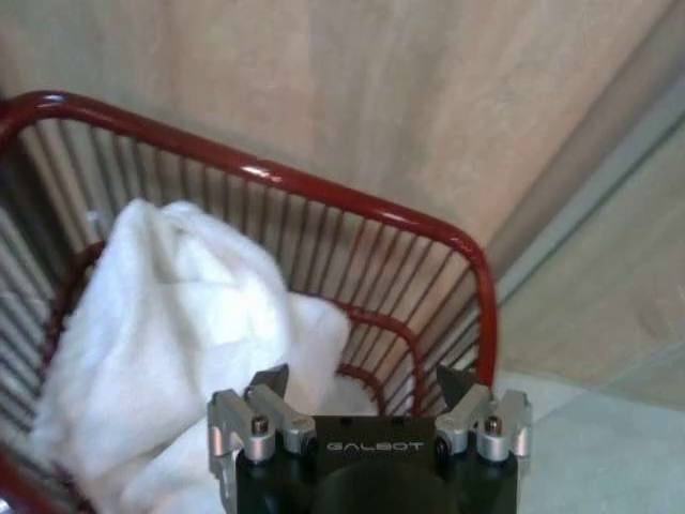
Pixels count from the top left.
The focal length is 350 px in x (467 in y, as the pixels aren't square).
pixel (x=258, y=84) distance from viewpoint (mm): 278
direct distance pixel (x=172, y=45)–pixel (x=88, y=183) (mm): 148
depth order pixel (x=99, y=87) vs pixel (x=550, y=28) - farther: pixel (x=99, y=87)
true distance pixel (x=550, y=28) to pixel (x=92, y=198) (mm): 410
